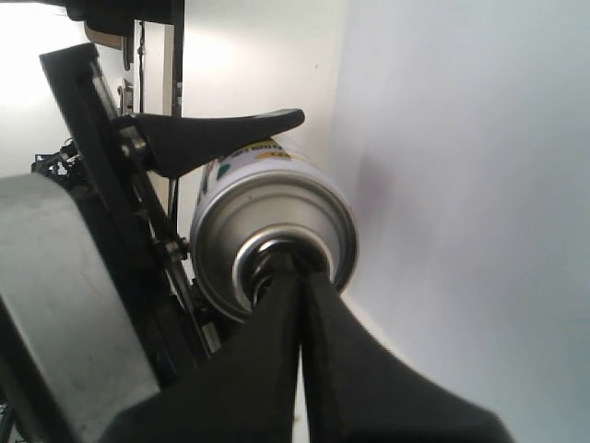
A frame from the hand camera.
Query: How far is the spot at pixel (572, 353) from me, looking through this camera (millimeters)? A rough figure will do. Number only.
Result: 143
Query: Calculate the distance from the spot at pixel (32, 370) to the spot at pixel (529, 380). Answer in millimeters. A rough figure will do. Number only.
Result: 158
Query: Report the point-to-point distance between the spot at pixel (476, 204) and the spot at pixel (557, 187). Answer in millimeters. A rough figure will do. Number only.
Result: 34
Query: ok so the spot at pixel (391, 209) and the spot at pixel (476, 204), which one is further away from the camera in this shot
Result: spot at pixel (391, 209)
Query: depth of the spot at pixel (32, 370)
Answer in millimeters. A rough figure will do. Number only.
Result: 131
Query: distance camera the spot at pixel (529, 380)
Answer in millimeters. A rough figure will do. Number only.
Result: 157
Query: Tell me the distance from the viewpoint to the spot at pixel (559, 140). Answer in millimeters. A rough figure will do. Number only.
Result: 144
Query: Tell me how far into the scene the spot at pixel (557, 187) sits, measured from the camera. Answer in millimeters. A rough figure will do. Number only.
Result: 146
